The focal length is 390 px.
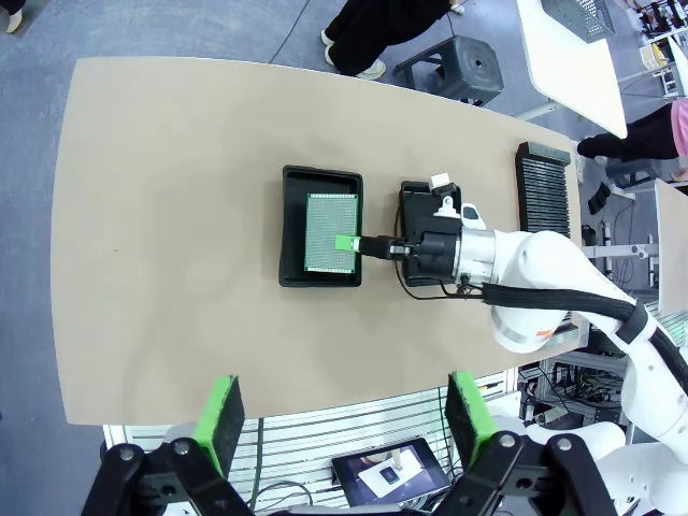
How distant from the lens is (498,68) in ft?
4.876

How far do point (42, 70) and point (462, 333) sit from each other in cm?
176.3

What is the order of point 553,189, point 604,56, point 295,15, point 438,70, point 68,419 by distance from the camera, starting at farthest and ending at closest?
1. point 438,70
2. point 295,15
3. point 604,56
4. point 553,189
5. point 68,419

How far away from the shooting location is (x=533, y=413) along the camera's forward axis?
204.2 cm

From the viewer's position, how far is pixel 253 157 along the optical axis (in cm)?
59.5

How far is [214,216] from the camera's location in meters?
0.572

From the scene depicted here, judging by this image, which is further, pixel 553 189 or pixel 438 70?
pixel 438 70

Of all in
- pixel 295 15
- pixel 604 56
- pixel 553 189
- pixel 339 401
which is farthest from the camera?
pixel 295 15

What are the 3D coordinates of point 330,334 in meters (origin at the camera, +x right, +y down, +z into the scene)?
(-0.024, 0.121, 0.647)

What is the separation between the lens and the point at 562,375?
1.890 metres

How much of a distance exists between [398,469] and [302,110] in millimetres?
772

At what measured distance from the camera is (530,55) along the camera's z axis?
35.36 inches

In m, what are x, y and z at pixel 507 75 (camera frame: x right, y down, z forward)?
(1.018, -1.169, 2.074)

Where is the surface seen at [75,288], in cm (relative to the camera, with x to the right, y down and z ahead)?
(-40.5, 3.8, 48.4)

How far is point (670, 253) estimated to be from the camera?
4.158 ft

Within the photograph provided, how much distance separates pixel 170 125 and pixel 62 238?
9.58 inches

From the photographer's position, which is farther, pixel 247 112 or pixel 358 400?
pixel 358 400

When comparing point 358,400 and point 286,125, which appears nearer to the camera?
point 286,125

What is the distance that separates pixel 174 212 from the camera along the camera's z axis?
1.797ft

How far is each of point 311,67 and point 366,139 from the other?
1.084m

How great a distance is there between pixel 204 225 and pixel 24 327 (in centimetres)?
116.3

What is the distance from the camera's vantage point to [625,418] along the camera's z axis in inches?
54.25

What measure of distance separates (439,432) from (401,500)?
233mm
